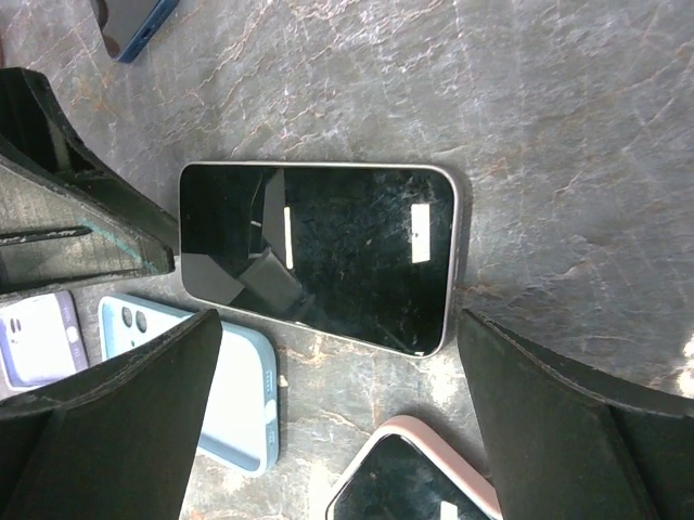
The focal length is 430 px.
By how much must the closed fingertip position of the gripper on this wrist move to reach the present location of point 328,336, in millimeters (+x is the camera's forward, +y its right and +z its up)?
(39, -6, -13)

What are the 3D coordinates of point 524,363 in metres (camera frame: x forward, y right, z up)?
(0.096, 0.041, -0.023)

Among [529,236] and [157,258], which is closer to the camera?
[529,236]

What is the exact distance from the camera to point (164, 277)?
25.3 cm

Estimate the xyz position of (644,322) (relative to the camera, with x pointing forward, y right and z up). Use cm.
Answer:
(12.2, 8.7, -1.8)

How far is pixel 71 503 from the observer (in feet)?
0.228

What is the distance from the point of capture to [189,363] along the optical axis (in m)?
0.118

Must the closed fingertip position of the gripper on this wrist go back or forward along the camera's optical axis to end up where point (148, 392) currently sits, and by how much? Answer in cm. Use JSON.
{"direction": "back", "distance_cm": 5.5}

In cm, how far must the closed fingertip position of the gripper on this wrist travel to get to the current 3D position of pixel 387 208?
4.5

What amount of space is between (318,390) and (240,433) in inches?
2.43

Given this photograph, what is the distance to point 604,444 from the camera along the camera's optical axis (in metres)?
0.067

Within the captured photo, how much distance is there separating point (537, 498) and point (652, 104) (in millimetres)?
107

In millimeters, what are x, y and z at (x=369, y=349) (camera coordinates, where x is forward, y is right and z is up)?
(177, 10, -37)

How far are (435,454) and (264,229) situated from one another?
0.116 meters

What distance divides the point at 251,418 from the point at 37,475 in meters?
0.167

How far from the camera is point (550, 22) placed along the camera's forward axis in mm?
127

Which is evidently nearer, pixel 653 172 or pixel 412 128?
pixel 653 172

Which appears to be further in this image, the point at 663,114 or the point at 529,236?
the point at 529,236

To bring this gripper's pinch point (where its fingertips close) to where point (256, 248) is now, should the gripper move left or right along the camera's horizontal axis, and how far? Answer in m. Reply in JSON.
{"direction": "left", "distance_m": 0.039}

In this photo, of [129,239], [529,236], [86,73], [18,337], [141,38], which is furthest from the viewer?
[18,337]

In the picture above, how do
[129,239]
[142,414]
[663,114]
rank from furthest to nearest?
[129,239] > [663,114] > [142,414]

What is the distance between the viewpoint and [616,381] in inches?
3.27

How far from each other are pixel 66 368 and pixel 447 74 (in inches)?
13.92

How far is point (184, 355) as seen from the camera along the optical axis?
4.55 inches

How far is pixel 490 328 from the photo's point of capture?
4.73 inches

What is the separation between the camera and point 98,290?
0.302m

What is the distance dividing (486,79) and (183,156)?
6.42 inches
